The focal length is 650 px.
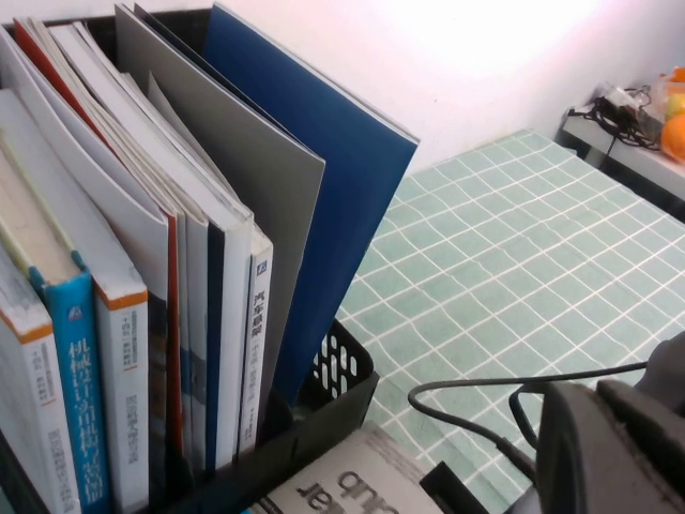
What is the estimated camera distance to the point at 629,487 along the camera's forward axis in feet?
0.261

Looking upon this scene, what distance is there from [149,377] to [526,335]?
487 mm

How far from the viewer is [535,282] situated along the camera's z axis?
803 mm

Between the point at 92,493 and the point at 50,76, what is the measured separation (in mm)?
234

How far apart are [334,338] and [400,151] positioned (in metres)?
0.232

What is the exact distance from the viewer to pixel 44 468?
0.334m

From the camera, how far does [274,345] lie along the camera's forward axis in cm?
39.8

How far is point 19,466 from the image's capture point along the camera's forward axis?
40.6 cm

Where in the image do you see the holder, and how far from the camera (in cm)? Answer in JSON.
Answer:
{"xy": [343, 376], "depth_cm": 54.0}

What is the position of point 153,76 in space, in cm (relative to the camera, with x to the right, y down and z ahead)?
(-12.0, -11.8, 41.0)

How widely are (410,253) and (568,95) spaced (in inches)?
20.26

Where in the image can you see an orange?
(673, 134)

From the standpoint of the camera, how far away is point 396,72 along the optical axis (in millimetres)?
772

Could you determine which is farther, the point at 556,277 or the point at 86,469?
the point at 556,277

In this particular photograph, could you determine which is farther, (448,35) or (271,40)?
(448,35)

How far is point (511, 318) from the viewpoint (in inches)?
29.27

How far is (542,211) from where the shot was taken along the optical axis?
0.928 meters

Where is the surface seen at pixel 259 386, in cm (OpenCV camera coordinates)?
(-5.2, 7.3, 39.4)

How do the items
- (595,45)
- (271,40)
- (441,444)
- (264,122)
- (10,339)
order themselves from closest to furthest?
1. (10,339)
2. (264,122)
3. (271,40)
4. (441,444)
5. (595,45)
